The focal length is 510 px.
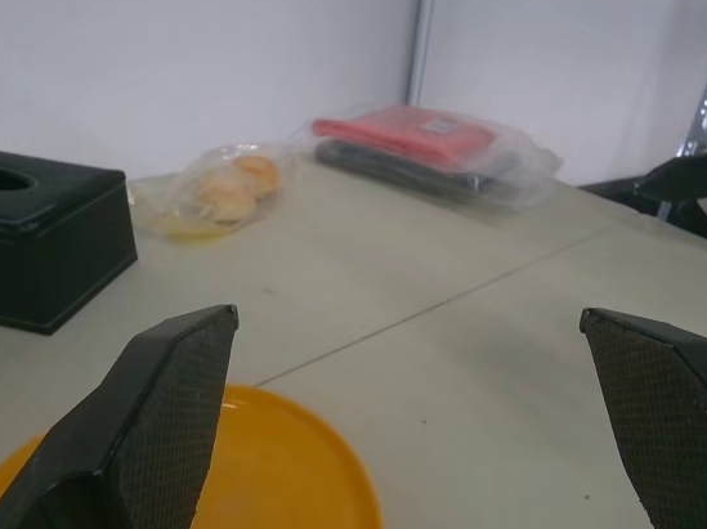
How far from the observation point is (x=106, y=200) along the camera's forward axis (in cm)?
42.6

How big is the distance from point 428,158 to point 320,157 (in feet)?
0.575

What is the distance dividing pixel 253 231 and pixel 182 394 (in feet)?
1.587

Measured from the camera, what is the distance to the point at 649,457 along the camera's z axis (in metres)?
0.078

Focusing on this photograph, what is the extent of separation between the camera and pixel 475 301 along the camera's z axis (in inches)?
18.00

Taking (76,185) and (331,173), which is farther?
(331,173)

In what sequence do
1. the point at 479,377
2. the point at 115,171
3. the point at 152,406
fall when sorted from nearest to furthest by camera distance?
1. the point at 152,406
2. the point at 479,377
3. the point at 115,171

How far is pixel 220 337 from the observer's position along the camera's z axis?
0.309 ft

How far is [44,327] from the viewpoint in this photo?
1.234ft

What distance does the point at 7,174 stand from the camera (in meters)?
0.428

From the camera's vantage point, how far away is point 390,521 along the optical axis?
0.259 m

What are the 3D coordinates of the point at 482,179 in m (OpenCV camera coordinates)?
(0.158, -0.103, 0.623)

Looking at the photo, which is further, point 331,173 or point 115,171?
point 331,173

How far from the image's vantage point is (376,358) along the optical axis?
0.376 m

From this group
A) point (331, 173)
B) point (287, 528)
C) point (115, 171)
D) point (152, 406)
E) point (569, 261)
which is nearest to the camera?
point (152, 406)

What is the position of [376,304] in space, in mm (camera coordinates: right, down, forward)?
(21, 35, 442)

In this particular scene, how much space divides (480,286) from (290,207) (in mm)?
251

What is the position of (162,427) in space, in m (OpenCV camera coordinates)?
(-0.025, 0.022, 0.067)

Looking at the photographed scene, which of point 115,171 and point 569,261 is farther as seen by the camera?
point 569,261

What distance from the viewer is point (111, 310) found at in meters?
0.409

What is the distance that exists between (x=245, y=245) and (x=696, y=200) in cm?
38.4

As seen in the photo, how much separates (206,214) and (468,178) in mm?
312
